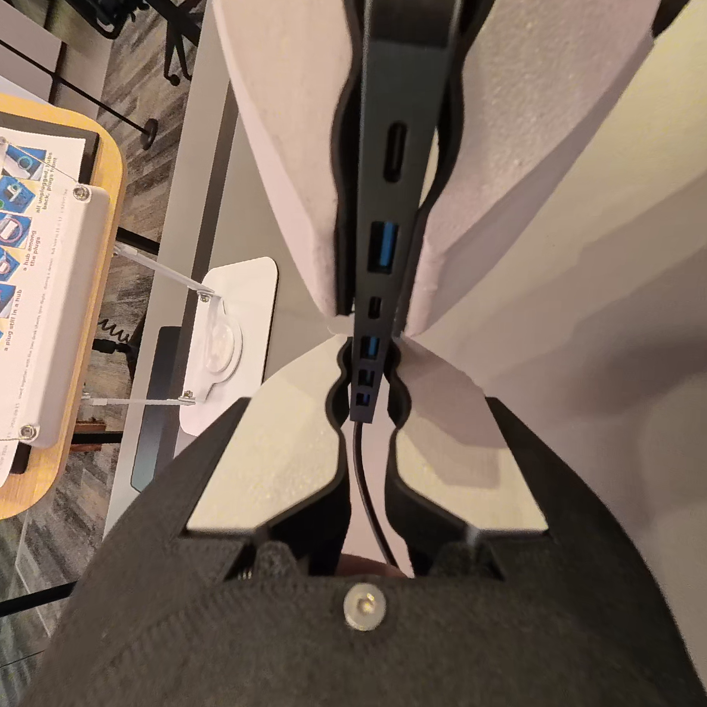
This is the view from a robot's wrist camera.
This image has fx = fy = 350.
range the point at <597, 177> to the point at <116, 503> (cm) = 74.0
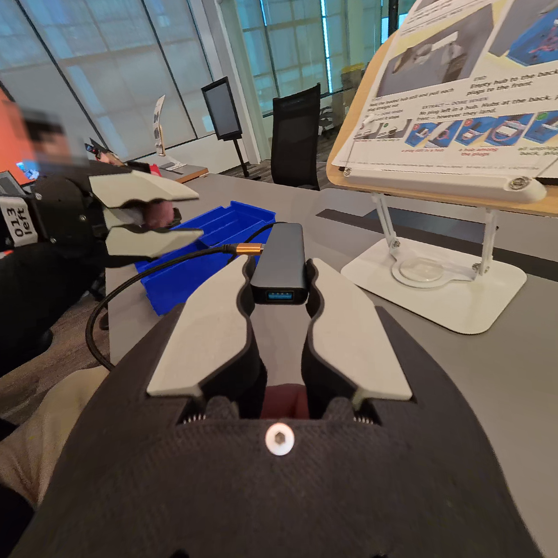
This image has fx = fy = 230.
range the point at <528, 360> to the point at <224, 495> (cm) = 35.2
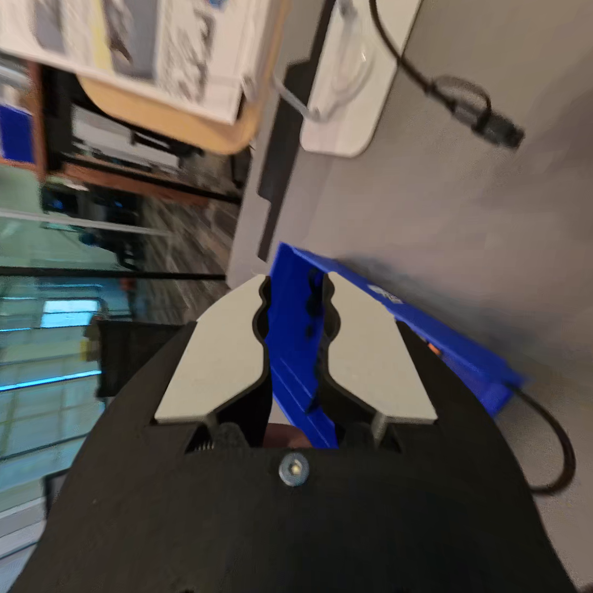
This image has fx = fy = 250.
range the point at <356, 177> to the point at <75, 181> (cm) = 266.0
